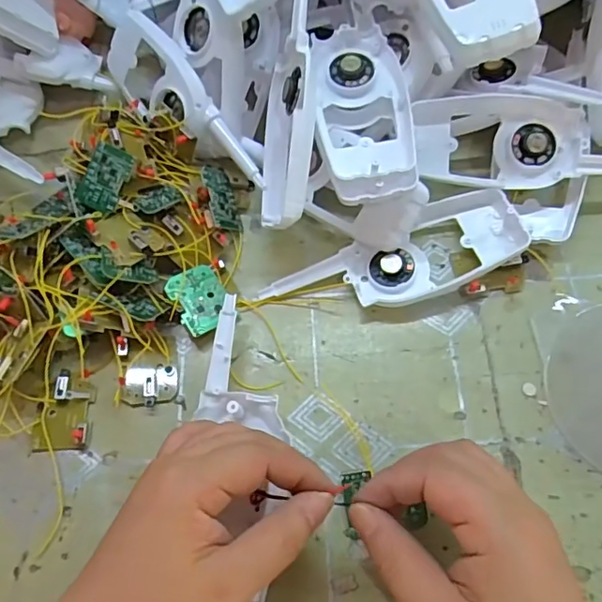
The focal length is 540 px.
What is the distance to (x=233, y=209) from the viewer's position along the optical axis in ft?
1.200

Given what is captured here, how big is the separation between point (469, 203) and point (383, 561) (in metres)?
0.228

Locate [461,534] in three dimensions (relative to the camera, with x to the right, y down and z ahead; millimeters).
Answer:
(62, 90, 207)

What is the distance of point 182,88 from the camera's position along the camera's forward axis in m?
0.362

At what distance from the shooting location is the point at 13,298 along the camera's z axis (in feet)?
1.043

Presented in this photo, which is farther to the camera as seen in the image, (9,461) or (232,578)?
(9,461)

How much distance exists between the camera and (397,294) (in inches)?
13.18

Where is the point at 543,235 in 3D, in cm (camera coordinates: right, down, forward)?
(15.8, -4.2, 34.9)

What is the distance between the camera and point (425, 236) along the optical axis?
0.365 meters

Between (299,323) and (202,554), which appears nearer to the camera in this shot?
(202,554)

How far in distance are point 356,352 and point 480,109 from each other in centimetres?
18.2

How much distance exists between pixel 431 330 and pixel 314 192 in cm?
11.7

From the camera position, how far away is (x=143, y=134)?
35.5 cm

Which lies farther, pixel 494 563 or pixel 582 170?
pixel 582 170

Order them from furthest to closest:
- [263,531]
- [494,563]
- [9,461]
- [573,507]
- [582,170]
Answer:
[582,170], [9,461], [573,507], [263,531], [494,563]

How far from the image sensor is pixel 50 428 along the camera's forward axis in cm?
31.6

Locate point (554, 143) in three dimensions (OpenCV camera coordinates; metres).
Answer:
(0.165, -0.102, 0.349)

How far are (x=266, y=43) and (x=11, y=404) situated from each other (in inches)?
11.56

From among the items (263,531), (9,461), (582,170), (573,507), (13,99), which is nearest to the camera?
(263,531)

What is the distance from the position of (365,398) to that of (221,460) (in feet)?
0.398

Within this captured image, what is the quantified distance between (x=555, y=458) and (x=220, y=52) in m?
0.324

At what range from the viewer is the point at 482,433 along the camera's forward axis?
0.995ft

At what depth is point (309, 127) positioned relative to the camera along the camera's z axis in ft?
0.990
